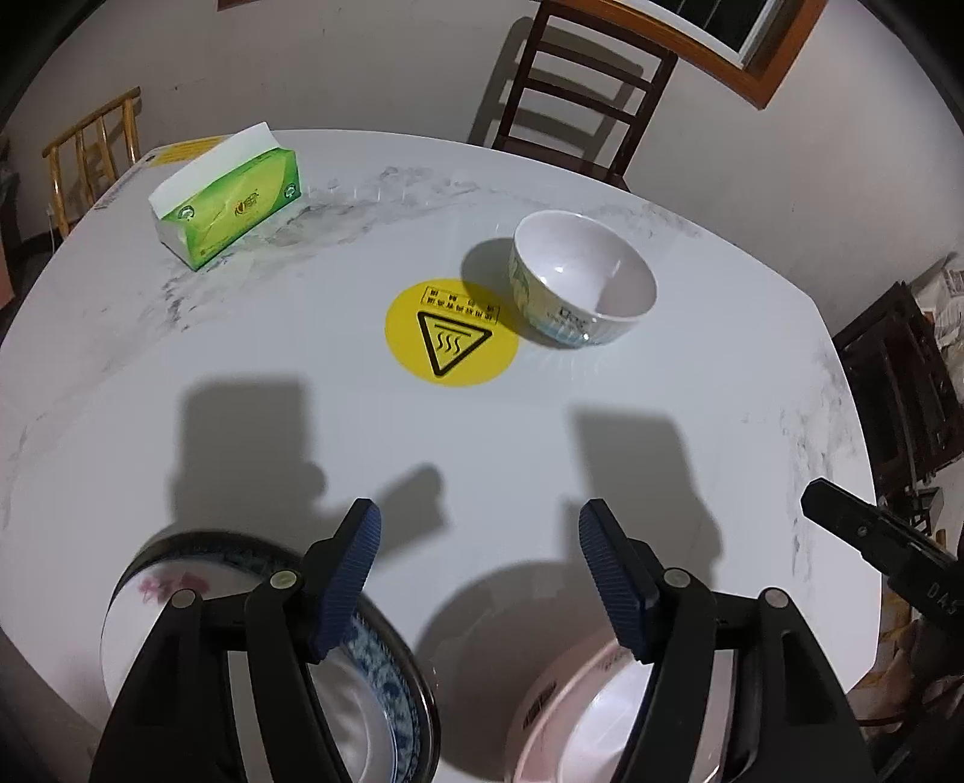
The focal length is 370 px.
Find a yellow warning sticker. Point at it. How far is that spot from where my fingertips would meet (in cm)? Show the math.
Where the fingertips would meet: pixel (479, 506), depth: about 13.1 cm
Yellow warning sticker: pixel (450, 332), depth: about 26.3 cm
Forward = object depth - fingertip depth = 26.3 - 13.1 = 13.2 cm
Right of the fingertips: about -2.2 cm
Down from the fingertips: about -9.0 cm
Distance = sqrt(forward^2 + right^2 + down^2) = sqrt(13.2^2 + (-2.2)^2 + (-9.0)^2) = 16.1 cm
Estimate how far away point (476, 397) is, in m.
0.24
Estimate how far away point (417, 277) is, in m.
0.28
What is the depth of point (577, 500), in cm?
22.9
